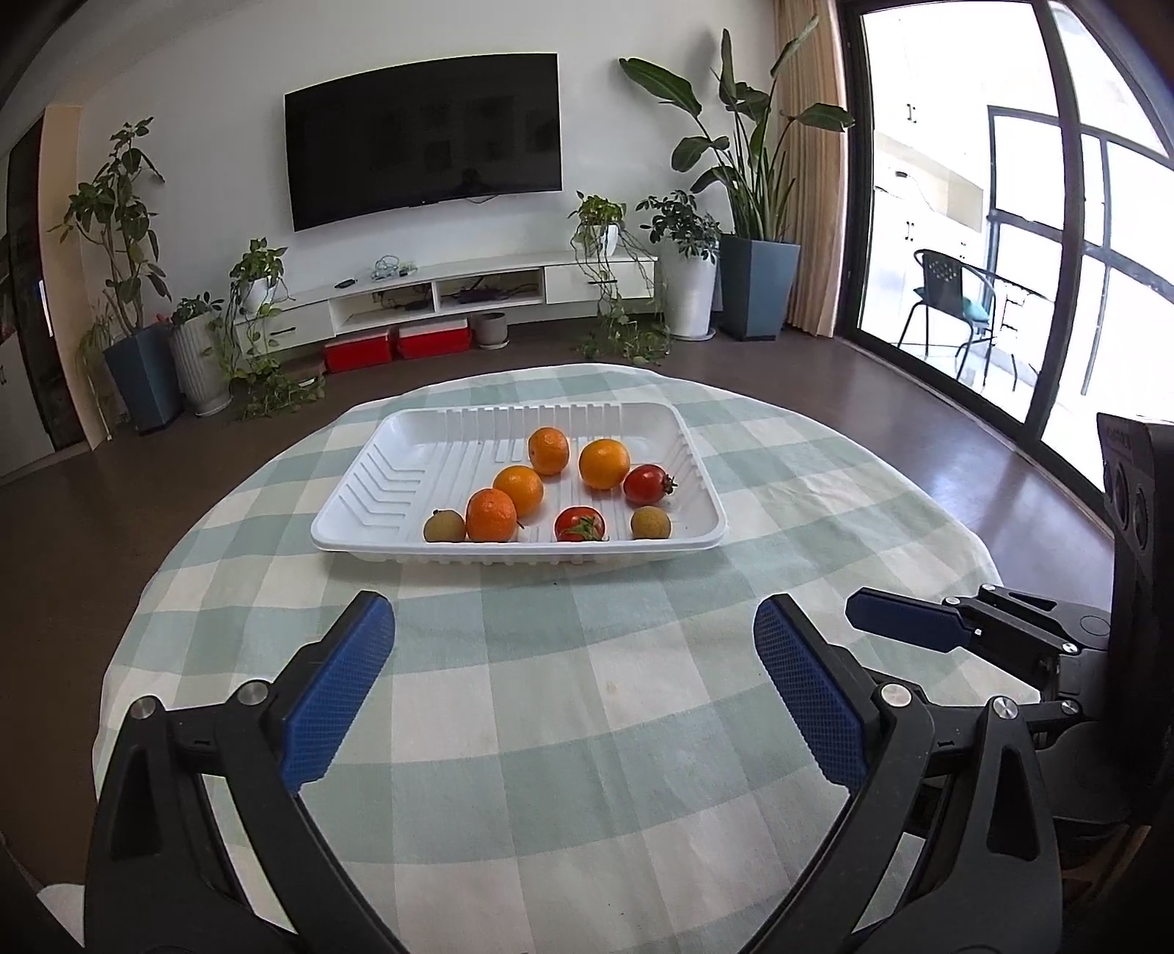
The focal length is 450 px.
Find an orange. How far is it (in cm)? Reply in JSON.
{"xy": [519, 481], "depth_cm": 31.7}
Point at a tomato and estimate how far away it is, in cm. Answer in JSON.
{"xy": [646, 485], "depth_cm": 32.2}
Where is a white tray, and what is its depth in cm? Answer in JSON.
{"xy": [425, 459], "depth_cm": 40.1}
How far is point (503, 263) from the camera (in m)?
1.921
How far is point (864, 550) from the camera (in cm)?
27.7
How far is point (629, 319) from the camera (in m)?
2.102
